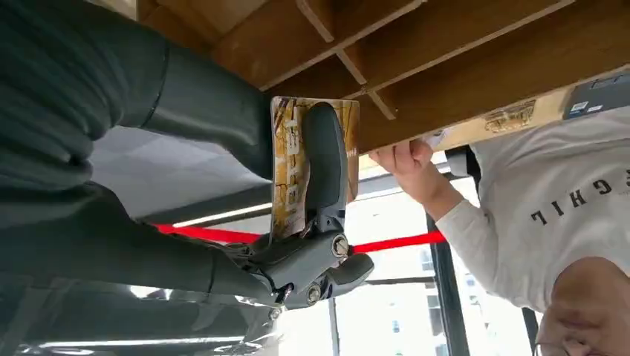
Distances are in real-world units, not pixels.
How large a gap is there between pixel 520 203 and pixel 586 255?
0.154 meters

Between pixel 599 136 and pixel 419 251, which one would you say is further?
pixel 419 251

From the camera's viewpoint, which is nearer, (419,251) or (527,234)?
(527,234)

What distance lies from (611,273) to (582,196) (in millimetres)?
158

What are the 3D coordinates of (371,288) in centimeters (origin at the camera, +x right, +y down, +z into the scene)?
(62.4, 120.4, 357.9)

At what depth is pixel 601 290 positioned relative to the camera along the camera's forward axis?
22.78 inches

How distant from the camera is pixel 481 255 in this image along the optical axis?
2.468 feet

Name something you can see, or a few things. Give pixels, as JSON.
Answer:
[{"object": "card", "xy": [293, 163]}]

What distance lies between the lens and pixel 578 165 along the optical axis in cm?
69.2

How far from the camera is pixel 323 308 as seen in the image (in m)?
3.724

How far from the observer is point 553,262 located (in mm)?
667

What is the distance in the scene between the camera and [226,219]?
3.328 meters

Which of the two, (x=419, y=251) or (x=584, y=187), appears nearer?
(x=584, y=187)

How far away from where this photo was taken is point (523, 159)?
0.762 m

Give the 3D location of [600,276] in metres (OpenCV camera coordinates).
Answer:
(0.533, 0.180, 0.596)

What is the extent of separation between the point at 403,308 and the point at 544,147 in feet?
9.897

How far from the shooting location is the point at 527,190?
0.730m

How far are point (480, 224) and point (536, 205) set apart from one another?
12.2 cm
